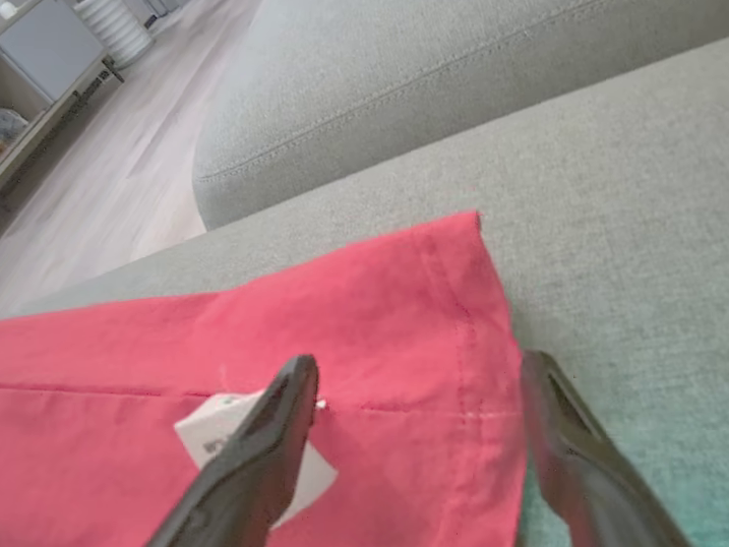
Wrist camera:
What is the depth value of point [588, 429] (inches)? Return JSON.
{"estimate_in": 3.1}
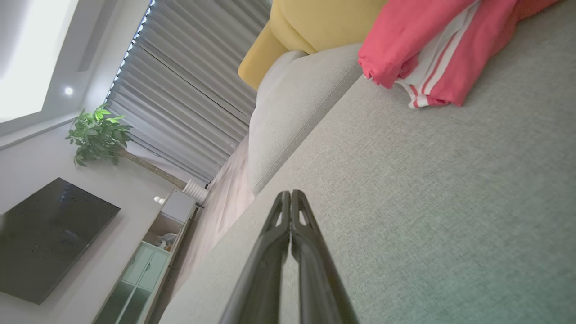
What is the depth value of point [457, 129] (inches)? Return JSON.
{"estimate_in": 6.4}
